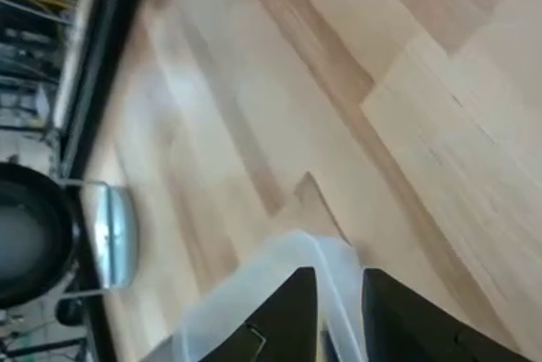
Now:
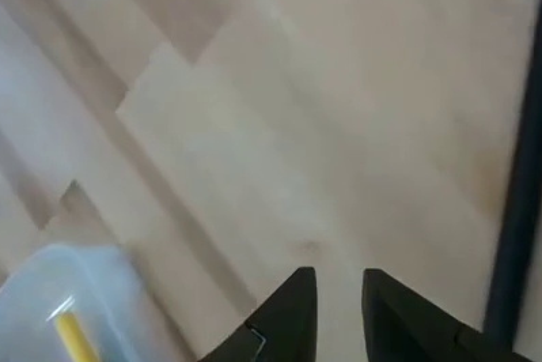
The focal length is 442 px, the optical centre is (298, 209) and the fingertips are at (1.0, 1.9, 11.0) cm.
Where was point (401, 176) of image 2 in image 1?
out of view
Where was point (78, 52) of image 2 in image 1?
[329, 49]
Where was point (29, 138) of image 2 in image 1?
[271, 132]
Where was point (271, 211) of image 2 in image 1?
[535, 220]
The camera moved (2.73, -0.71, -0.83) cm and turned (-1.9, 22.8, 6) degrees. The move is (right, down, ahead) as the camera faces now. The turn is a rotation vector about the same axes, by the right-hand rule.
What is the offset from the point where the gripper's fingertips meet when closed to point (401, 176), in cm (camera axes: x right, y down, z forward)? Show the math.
Match in image 1: out of view, so can't triangulate
Estimated depth ~ 15.6 cm
Right of the camera = (x - centre x) * depth / focal length = (401 - 298) * 15.6 / 442 = 3.6 cm
Down from the camera = (y - centre y) * depth / focal length = (176 - 209) * 15.6 / 442 = -1.2 cm
From the fingertips = (right, down, depth) - fingertips = (3.6, -1.2, 15.6) - (1.0, 1.9, 11.0) = (2.6, -3.1, 4.6) cm
Between the fingers? no
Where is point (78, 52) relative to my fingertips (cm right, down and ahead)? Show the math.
Match in image 1: (329, 49)
Lens distortion: too large to triangulate
Estimated depth ~ 21.0 cm
Right of the camera ~ -10.6 cm
Down from the camera ~ -7.5 cm
From the fingertips = (right, down, depth) - fingertips = (-10.6, -7.5, 21.0) - (1.0, 1.9, 11.0) = (-11.6, -9.4, 10.0) cm
Between the fingers? no
